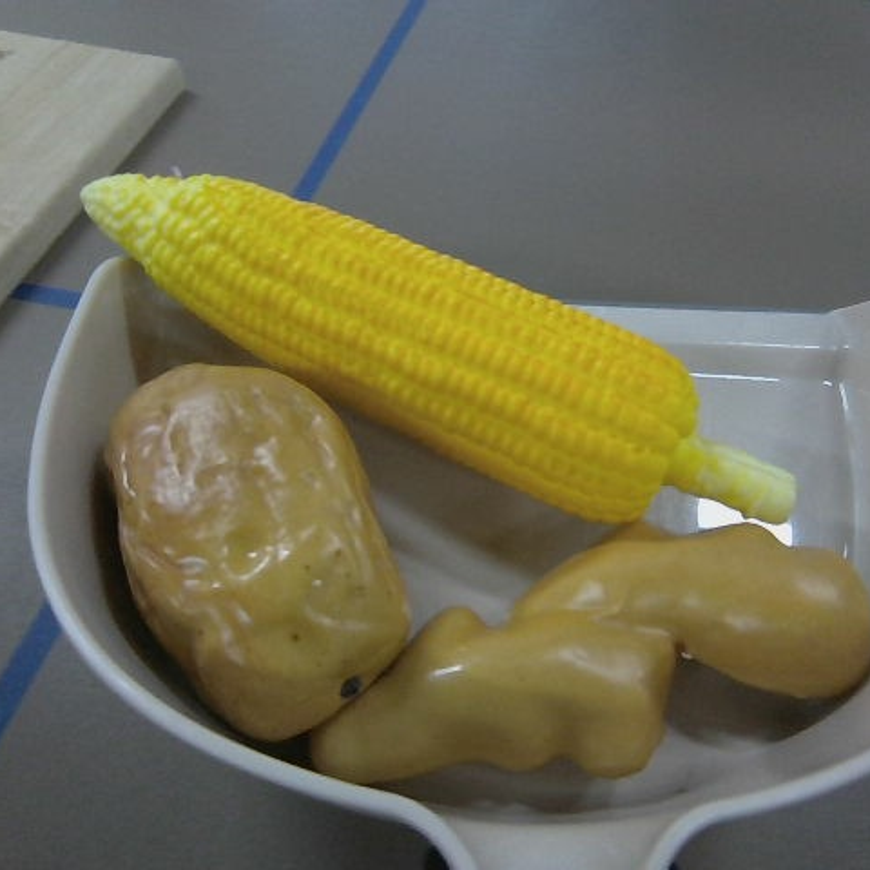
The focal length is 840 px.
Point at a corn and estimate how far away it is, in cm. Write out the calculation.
Position in the image: (524, 388)
Edges: (401, 430), (473, 267)
Apparent span = sqrt((473 - 401)**2 + (430 - 267)**2) = 178 px
True span ~ 5.1 cm
Depth = focal length * true span / apparent span = 840 * 5.1 / 178 = 24.1 cm
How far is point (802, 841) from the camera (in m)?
0.23
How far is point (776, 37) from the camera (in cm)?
51.4
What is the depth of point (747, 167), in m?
0.43
